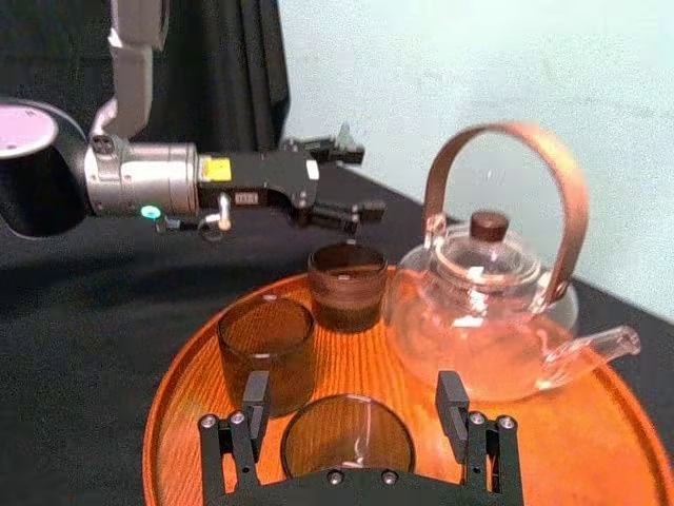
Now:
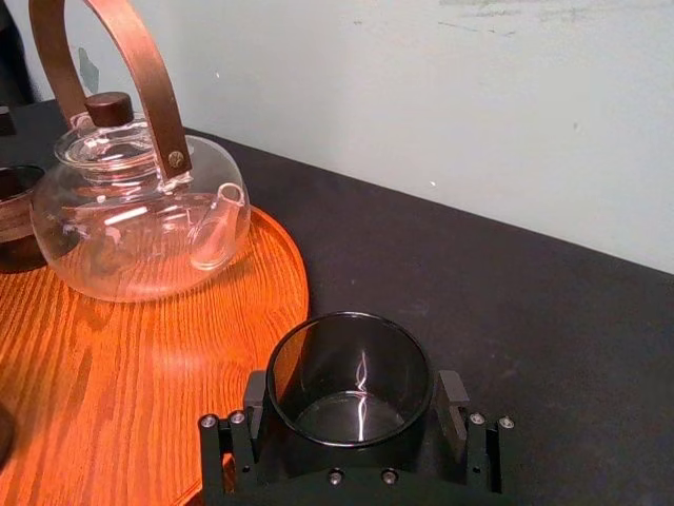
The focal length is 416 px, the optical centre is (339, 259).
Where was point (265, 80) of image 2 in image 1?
[551, 190]
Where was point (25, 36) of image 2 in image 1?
[295, 106]
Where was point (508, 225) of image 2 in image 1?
out of view
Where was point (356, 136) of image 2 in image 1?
[653, 265]
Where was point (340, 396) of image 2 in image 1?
out of view
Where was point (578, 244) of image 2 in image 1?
out of view
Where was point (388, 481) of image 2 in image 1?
on the gripper
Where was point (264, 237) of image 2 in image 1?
hidden
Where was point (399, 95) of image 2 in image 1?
out of view
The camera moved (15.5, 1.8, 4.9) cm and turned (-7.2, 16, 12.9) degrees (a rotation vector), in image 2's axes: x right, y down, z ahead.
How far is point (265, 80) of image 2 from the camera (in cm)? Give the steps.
Match in image 1: (551, 190)
Lens distortion: small
Corrected for the turn = (551, 190) rotated by (7.2, -16, -12.9) degrees = (401, 113)
Parallax in x = 401 − 265 = 136 px
Pixels from centre = 401 − 339 = 62 px
Depth = (focal length × move right − pixels from centre × move ahead) / parallax = (416 × 15.5 − 62 × 4.9) / 136 = (6448 − 303.8) / 136 = 6144.2 / 136 = 45.2 cm
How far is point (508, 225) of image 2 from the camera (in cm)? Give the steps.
Match in image 1: out of view, so can't triangulate
Depth by eye ≈ 34.8 cm
